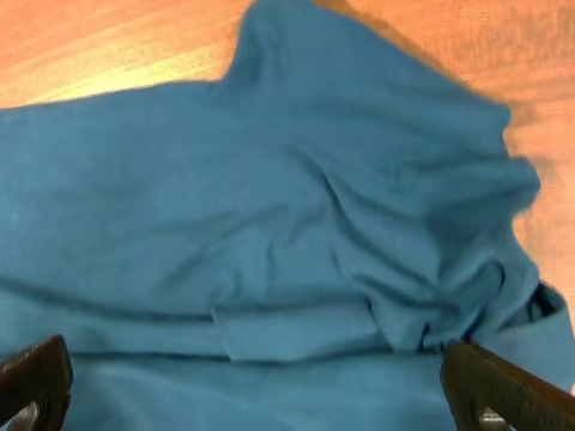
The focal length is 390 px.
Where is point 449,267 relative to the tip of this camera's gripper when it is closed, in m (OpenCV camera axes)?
(0.116, 0.001, 0.176)

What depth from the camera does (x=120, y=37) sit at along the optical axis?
337 mm

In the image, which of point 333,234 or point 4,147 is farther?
point 4,147

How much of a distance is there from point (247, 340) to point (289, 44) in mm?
240

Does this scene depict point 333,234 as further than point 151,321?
No

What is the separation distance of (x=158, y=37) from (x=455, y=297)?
313 mm

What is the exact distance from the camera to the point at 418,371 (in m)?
0.27

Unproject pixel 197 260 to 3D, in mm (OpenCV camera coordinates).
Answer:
(-79, 39, 336)

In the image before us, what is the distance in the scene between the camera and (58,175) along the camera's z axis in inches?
14.59

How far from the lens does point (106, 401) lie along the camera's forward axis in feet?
1.25

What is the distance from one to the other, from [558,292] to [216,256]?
0.25 meters

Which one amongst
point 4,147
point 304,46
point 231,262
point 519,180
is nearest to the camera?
point 519,180

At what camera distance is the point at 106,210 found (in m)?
0.36

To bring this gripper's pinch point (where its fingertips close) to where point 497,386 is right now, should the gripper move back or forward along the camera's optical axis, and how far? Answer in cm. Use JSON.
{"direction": "back", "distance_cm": 1.8}

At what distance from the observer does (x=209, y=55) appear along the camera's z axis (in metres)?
0.32

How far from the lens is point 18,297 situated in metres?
0.40

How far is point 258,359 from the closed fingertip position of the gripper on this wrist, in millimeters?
250

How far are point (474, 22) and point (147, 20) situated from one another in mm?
257

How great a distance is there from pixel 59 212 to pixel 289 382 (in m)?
0.28

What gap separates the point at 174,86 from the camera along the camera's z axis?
1.075ft

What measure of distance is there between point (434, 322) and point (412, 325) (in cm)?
1.5

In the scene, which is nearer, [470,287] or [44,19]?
[470,287]

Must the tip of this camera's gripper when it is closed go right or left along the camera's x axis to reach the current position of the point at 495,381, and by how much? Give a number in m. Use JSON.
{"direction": "right", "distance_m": 0.046}

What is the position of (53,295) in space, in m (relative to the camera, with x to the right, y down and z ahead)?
(-0.243, 0.083, 0.387)

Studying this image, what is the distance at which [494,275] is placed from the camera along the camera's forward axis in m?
0.26

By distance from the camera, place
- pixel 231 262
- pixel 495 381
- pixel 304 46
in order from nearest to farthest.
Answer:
pixel 495 381 → pixel 304 46 → pixel 231 262

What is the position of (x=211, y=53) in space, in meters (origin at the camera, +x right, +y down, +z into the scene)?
(-0.063, -0.134, 0.316)
